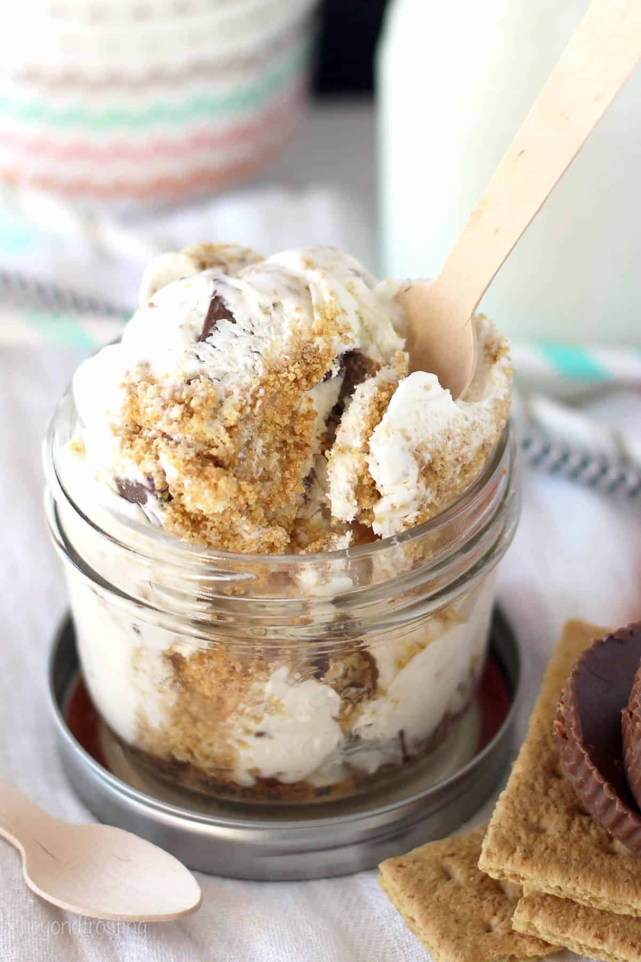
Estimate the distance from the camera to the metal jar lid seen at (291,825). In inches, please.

10.5

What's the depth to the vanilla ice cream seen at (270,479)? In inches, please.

9.9

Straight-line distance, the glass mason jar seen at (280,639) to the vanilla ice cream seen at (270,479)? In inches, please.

1.0

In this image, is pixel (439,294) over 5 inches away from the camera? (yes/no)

Yes

